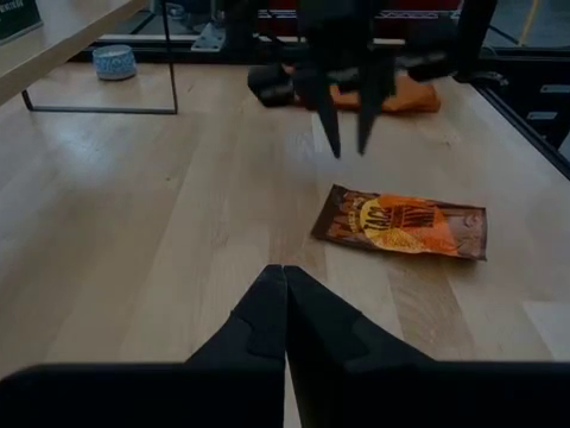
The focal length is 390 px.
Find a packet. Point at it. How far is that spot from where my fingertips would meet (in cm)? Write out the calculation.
Where the fingertips would meet: at (286, 284), depth ~ 11.0 cm
Packet: at (368, 220), depth ~ 31.5 cm
Forward = object depth - fingertip depth = 31.5 - 11.0 = 20.5 cm
Right of the fingertips ~ 8.6 cm
Down from the fingertips ~ -1.7 cm
Distance = sqrt(forward**2 + right**2 + down**2) = sqrt(20.5**2 + 8.6**2 + (-1.7)**2) = 22.3 cm
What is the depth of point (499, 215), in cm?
32.9
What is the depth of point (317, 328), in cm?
7.0
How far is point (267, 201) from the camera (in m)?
0.345
